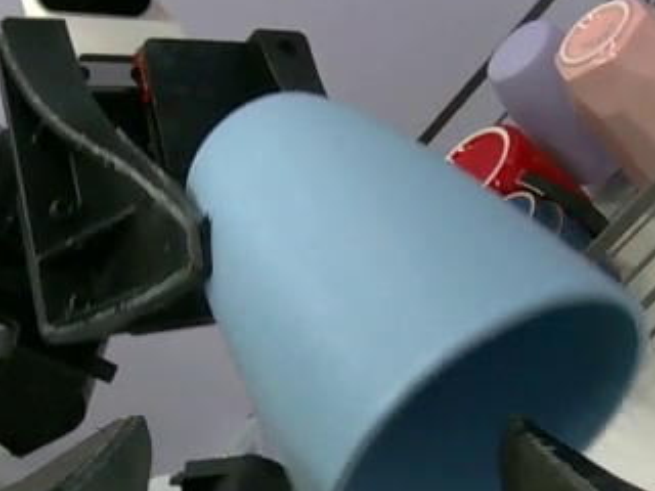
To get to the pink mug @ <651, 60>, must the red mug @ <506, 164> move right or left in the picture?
right
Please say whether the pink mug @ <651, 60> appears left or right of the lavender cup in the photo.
right
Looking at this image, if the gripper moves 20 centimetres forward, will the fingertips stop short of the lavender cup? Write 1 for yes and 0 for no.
1
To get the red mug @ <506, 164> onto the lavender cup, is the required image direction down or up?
up
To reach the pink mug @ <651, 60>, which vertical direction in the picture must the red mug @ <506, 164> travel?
up
